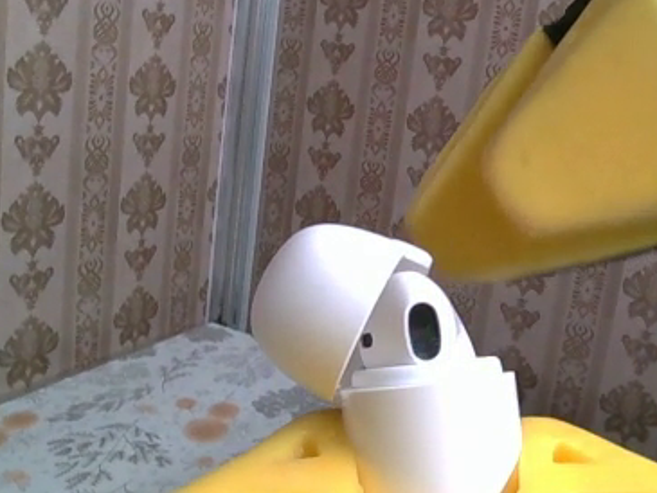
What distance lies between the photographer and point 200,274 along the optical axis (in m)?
0.96

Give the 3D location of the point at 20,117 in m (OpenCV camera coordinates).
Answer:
(-0.283, -0.121, 0.686)

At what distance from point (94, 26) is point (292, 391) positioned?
16.84 inches

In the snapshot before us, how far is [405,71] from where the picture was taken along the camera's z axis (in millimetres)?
820

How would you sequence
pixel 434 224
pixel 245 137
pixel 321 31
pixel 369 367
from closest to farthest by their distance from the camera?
pixel 369 367 < pixel 434 224 < pixel 321 31 < pixel 245 137

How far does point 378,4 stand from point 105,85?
0.32 metres

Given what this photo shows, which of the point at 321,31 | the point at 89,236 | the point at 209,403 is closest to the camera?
the point at 209,403

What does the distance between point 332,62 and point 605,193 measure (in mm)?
809

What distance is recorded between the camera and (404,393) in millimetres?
74

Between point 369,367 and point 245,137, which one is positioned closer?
point 369,367

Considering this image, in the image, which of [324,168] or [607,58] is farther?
[324,168]

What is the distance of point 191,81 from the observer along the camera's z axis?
2.822 ft

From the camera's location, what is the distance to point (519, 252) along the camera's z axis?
0.14 metres

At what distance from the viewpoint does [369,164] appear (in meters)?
0.86

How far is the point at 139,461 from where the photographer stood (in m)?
0.63

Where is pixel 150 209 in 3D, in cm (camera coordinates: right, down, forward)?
(-20.6, -4.5, 85.6)

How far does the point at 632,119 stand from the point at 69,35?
0.71 meters

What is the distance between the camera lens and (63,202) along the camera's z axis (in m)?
0.75

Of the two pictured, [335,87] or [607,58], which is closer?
[607,58]

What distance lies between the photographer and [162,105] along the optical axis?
2.726 ft

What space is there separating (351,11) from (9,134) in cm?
40.1

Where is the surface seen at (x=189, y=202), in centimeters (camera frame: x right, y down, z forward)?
(-17.1, -5.7, 91.0)

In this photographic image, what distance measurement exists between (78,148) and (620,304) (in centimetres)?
59.0
